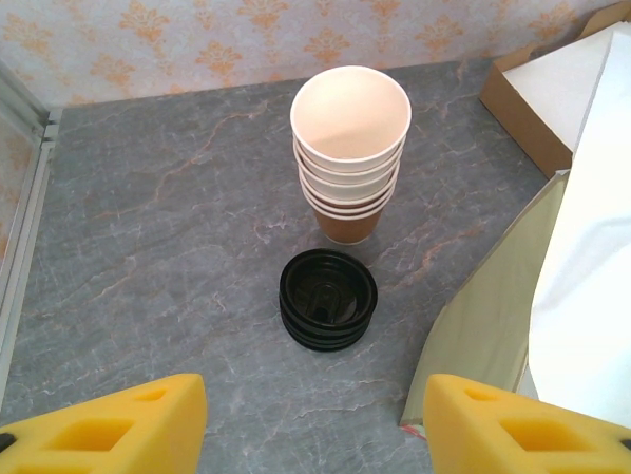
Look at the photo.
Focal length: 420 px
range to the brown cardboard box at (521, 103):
45.7 cm
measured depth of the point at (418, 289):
43.3 cm
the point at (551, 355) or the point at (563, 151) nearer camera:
the point at (551, 355)
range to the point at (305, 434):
38.3 cm
